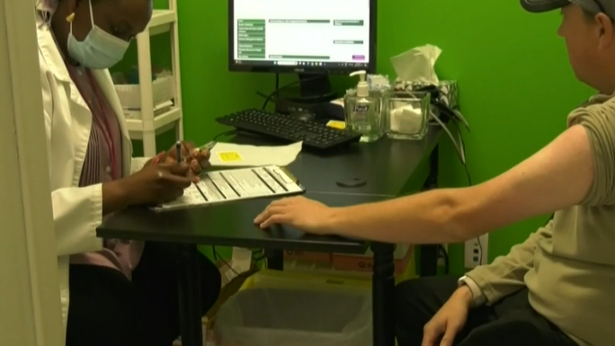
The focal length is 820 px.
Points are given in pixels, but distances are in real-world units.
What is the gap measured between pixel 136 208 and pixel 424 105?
3.08 ft

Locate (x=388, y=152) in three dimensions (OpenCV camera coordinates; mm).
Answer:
(219, -56, 2199)

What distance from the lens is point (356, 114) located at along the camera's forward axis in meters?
2.33

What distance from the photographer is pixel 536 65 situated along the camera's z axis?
2.55 meters

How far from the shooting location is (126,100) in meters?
2.72

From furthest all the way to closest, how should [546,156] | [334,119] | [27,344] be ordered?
[334,119] > [546,156] > [27,344]

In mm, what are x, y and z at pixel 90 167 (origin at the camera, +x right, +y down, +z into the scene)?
(-522, -14, 2018)

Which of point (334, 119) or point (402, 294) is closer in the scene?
point (402, 294)

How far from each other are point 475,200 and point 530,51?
4.15 ft

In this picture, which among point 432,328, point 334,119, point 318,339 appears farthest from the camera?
point 334,119

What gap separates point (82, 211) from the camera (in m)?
1.76

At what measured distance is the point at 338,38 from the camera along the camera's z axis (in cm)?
260

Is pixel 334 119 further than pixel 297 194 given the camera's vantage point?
Yes

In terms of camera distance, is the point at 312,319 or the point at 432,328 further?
the point at 312,319

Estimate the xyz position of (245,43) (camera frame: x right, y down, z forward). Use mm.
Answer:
(-204, -425, 2701)

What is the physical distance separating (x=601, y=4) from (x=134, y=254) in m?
1.29

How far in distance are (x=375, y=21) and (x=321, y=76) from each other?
0.90 feet

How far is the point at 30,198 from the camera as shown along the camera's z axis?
91cm

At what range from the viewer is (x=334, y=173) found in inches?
79.1

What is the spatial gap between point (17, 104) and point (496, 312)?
1.16m

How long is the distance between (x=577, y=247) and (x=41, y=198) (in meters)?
0.97

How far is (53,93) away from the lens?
188 cm

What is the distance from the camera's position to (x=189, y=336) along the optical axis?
1.89 meters
